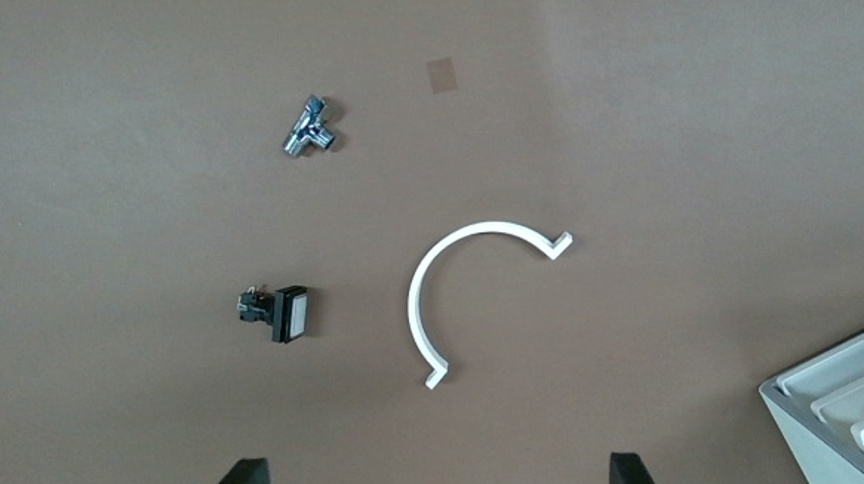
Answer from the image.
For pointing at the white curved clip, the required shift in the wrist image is up.
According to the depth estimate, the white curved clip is 54.7cm from the camera.
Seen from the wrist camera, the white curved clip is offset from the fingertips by 1.6cm to the right.
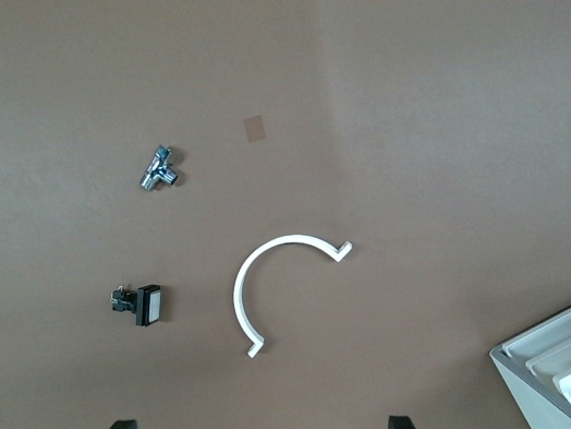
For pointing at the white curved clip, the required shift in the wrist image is up.
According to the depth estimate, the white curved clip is 54.3cm from the camera.
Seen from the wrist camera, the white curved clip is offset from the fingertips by 6.6cm to the right.
